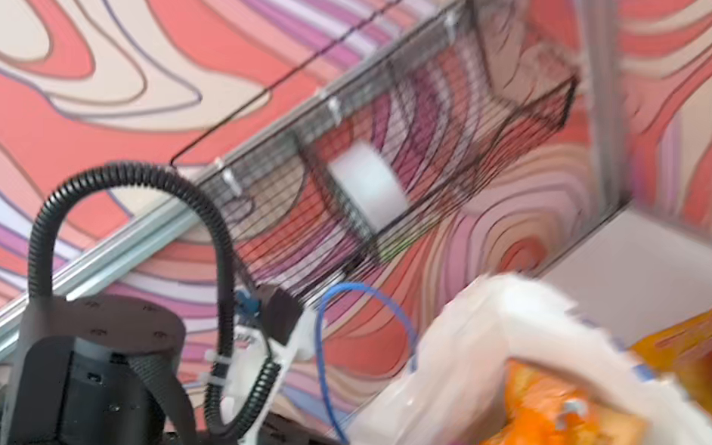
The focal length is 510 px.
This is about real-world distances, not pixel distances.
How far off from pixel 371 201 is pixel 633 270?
448 mm

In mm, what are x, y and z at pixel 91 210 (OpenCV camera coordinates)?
(-261, -8, 511)

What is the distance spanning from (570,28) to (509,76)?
0.10 m

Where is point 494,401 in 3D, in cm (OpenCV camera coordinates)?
(12.3, 15.0, 43.5)

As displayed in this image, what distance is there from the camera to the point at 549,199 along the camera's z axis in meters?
0.79

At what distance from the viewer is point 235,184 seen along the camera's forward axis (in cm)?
53.1

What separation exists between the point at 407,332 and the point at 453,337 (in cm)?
36.4

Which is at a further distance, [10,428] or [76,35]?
[76,35]

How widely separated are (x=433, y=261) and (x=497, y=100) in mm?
221

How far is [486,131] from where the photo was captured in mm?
686

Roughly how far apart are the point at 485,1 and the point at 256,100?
281 mm

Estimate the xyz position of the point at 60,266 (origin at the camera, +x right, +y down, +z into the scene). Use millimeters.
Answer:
(-296, 44, 514)

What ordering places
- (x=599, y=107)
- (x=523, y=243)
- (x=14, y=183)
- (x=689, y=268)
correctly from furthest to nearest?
(x=523, y=243) > (x=599, y=107) > (x=689, y=268) > (x=14, y=183)

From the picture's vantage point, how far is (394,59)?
0.57 metres

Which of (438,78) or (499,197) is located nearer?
(438,78)

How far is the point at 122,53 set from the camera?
1.579 feet

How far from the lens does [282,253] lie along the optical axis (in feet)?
1.99

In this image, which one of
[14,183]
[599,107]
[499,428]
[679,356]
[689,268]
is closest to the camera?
[499,428]

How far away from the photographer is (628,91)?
732 millimetres

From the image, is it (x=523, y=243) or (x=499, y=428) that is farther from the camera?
(x=523, y=243)

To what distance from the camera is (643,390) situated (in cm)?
35.1

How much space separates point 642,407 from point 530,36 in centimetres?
46.3

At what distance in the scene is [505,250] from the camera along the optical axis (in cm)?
78.9
